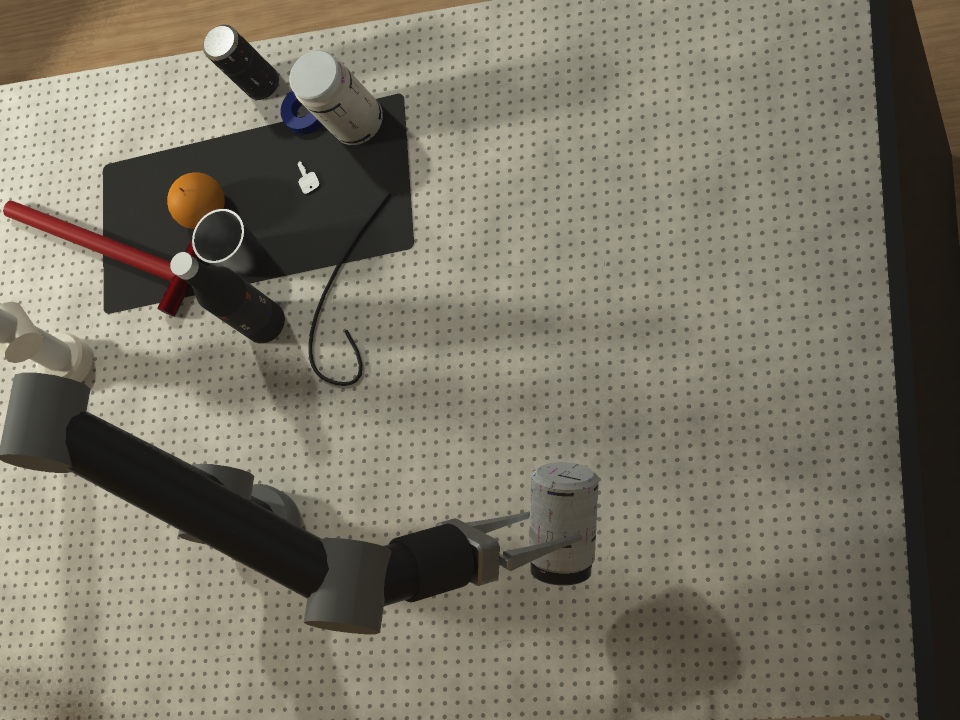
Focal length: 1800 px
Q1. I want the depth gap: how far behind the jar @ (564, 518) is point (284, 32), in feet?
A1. 4.8

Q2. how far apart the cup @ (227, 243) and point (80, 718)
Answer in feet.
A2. 2.2

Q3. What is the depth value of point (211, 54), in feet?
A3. 7.9

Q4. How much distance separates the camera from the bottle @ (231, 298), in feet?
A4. 7.5

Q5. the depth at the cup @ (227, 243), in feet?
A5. 8.1

